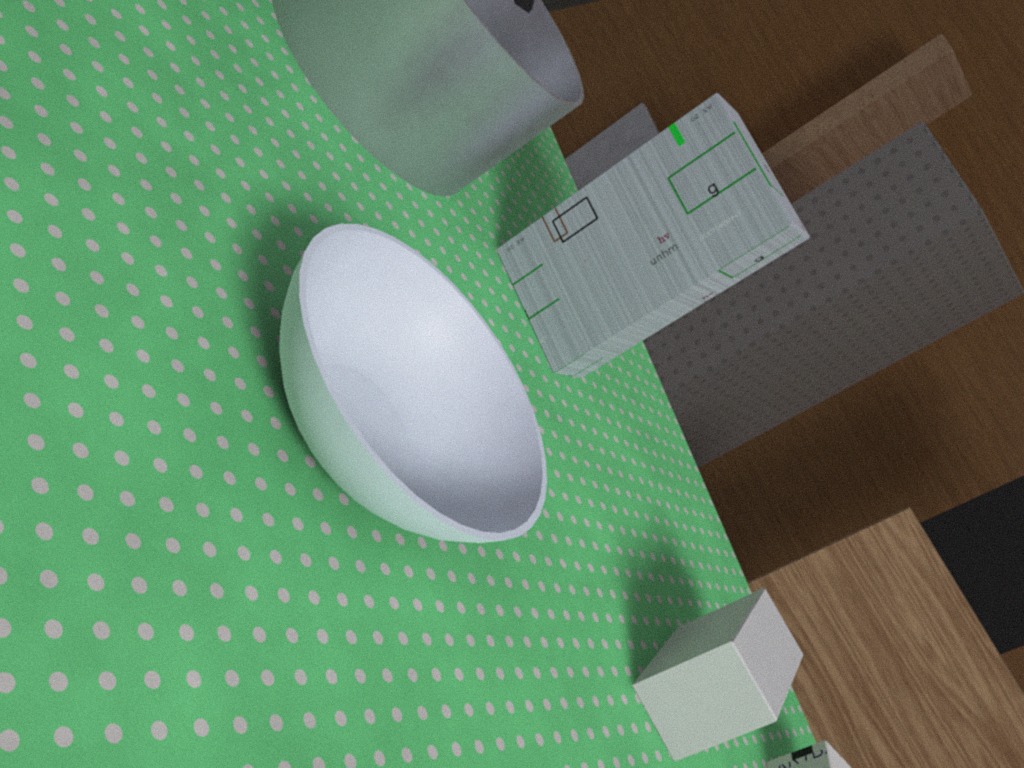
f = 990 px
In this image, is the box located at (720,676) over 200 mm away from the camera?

yes

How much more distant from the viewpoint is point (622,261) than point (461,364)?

134 mm

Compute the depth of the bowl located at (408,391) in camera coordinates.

435 mm

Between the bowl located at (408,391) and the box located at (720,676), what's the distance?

195 mm

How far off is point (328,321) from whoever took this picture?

406 mm

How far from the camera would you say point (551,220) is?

604 mm

